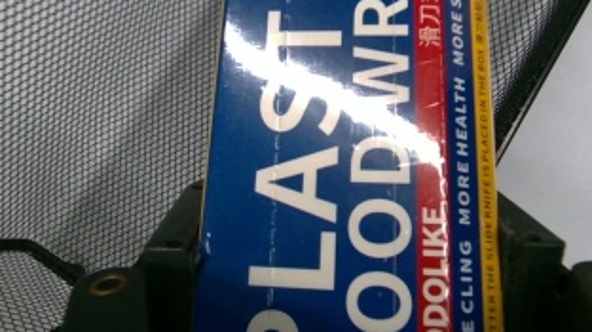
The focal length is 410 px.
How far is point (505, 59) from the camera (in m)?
0.21
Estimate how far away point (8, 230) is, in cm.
22.8
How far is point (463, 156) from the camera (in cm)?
6.9
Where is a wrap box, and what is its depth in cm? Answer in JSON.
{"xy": [344, 181], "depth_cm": 7.0}
